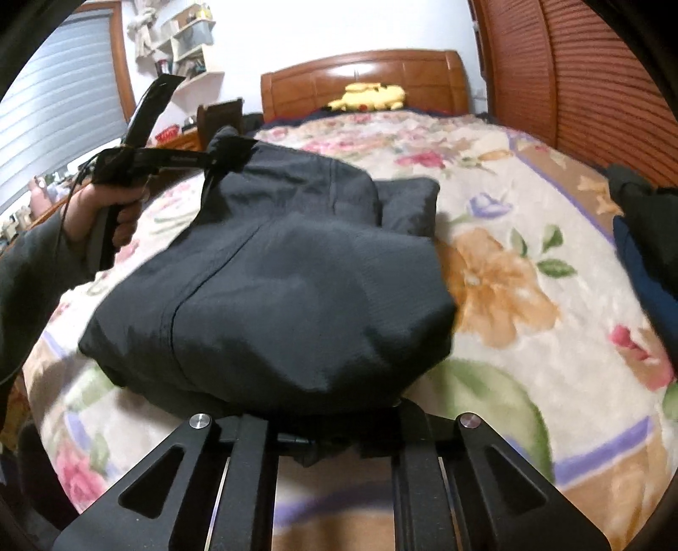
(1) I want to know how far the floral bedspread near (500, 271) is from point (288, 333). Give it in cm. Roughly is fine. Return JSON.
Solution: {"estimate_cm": 22}
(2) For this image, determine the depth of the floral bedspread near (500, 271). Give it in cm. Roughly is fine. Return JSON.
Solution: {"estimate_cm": 21}
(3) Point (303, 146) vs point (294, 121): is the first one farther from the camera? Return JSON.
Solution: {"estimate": false}
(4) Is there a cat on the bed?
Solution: No, no cat is visible.
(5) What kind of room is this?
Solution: It is a bedroom with a large bed and a wooden headboard.
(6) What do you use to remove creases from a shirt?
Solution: An iron
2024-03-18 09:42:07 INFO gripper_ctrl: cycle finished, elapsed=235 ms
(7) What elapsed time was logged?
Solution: 235 ms
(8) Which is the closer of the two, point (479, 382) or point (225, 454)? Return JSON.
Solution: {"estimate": "point (225, 454)"}
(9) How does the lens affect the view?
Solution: It gives a wide, fisheye-like view with dark, rounded corners.
